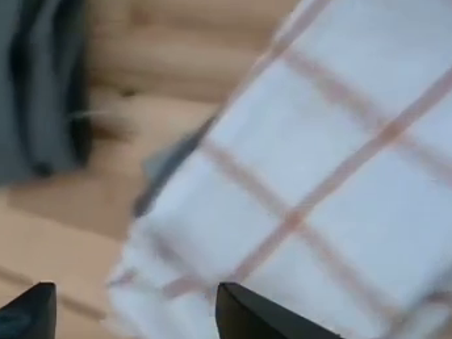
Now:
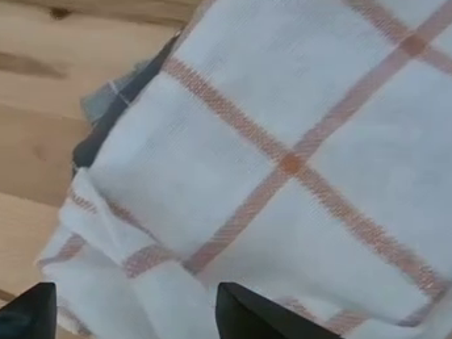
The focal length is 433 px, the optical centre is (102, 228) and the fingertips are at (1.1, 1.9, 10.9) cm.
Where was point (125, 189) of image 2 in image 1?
[170, 234]
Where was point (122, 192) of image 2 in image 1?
[168, 236]
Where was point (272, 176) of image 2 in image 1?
[279, 229]
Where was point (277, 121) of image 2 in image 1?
[283, 188]
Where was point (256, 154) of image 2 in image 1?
[267, 212]
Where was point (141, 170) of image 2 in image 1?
[182, 220]
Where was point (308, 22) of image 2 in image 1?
[305, 117]
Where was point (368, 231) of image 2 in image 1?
[349, 271]
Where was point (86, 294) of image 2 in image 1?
[139, 310]
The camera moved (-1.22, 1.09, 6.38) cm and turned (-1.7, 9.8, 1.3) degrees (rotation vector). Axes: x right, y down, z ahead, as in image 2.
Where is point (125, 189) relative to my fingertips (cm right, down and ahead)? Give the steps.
Match in image 1: (170, 234)
Lens distortion: small
Corrected for the turn = (170, 234) rotated by (1.7, -9.8, -1.3) degrees = (95, 220)
Parallax in y = 220 − 189 = 31 px
Pixels from centre = 220 − 228 = -8 px
Depth = (focal length × move down − pixels from centre × move ahead) ÷ parallax = (433 × 1.09 − (-8) × 6.38) ÷ 31 = (471.97 − (-51.04)) ÷ 31 = 523.01 ÷ 31 = 16.9 cm
Right of the camera = (x − centre x) × depth ÷ focal length = (125 − 102) × 16.9 ÷ 433 = 0.9 cm
Down from the camera = (y − centre y) × depth ÷ focal length = (189 − 228) × 16.9 ÷ 433 = -1.5 cm
From the fingertips = (right, down, depth) − fingertips = (0.9, -1.5, 16.9) − (1.1, 1.9, 10.9) = (-0.2, -3.4, 6.0) cm
Would closing now pinch that exact spot? no
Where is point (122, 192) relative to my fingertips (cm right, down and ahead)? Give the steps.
Match in image 1: (168, 236)
Lens distortion: small
Corrected for the turn = (168, 236) rotated by (1.7, -9.8, -1.3) degrees = (93, 222)
Parallax in y = 222 − 192 = 30 px
Pixels from centre = 222 − 228 = -6 px
Depth = (focal length × move down − pixels from centre × move ahead) ÷ parallax = (433 × 1.09 − (-6) × 6.38) ÷ 30 = (471.97 − (-38.28)) ÷ 30 = 510.25 ÷ 30 = 17.0 cm
Right of the camera = (x − centre x) × depth ÷ focal length = (122 − 102) × 17.0 ÷ 433 = 0.8 cm
Down from the camera = (y − centre y) × depth ÷ focal length = (192 − 228) × 17.0 ÷ 433 = -1.4 cm
From the fingertips = (right, down, depth) − fingertips = (0.8, -1.4, 17.0) − (1.1, 1.9, 10.9) = (-0.3, -3.3, 6.1) cm
Would closing now pinch that exact spot? no
